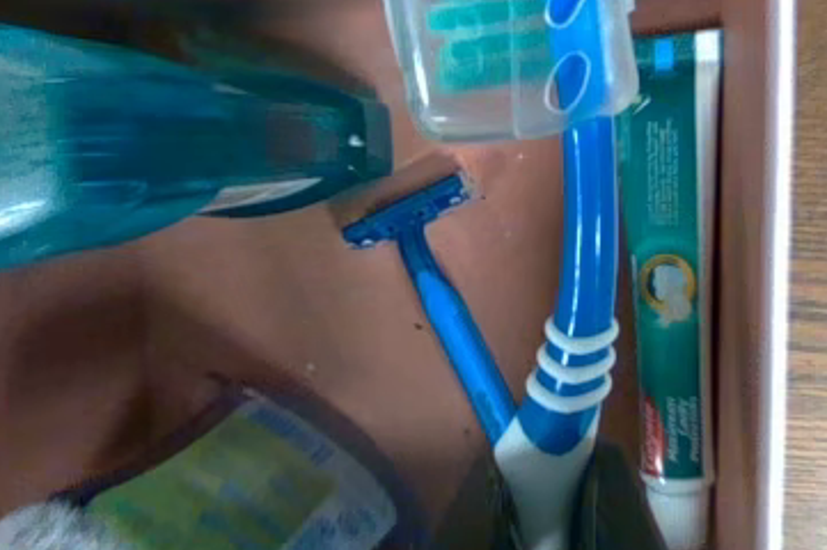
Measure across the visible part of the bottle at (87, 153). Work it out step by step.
True size ~ 3.2 cm
Edge pixels: (84, 43), (90, 247)
Size in pixels = sqrt((90 - 84)**2 + (247 - 43)**2) = 204 px
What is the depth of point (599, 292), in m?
0.09
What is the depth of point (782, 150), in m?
0.13
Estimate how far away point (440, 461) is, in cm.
24.1
